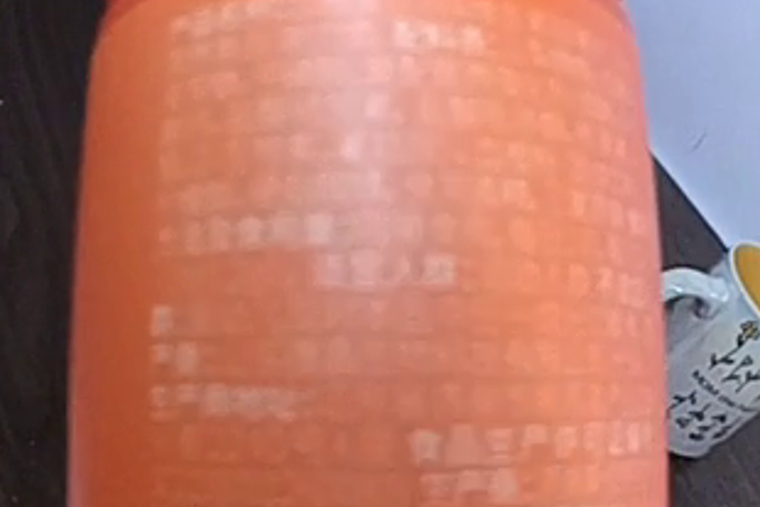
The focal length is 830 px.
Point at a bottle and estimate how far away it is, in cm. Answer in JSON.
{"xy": [366, 353], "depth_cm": 4.9}
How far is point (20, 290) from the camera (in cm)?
38.4
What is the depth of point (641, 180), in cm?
6.2
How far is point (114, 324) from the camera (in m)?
0.057
